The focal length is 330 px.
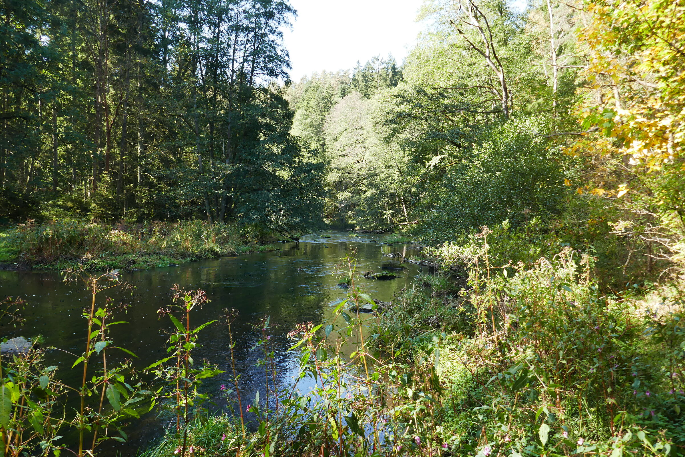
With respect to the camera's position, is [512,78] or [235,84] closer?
[512,78]

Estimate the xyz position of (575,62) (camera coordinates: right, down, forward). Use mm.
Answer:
(11616, -8247, 16661)

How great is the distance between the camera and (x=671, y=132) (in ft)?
13.1

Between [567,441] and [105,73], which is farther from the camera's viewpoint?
[105,73]

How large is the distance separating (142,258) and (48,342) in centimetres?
807

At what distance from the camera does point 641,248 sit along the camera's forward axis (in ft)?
19.4

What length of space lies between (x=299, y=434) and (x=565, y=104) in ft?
50.0

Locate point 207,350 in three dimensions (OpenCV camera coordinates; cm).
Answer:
(-260, 235, 643)

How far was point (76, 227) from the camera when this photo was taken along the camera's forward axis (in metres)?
13.0

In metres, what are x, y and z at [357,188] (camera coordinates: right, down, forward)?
(1.87, -4.77, 40.38)

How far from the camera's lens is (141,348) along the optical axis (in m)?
6.37

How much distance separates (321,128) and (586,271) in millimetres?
48014

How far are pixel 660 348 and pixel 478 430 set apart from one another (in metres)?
2.05

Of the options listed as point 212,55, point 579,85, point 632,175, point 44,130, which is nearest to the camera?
point 632,175

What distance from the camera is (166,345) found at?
642 centimetres

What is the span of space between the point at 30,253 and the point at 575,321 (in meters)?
16.3

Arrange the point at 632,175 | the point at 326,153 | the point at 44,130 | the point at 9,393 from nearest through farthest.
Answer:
the point at 9,393 < the point at 632,175 < the point at 44,130 < the point at 326,153

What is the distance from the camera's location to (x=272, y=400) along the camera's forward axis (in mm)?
4484

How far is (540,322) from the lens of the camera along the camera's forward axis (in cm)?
349

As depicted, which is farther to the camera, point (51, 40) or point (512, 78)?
point (51, 40)

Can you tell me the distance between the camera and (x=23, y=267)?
1181 centimetres

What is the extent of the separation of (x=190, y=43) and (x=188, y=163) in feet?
28.6

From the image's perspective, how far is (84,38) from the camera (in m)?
19.6
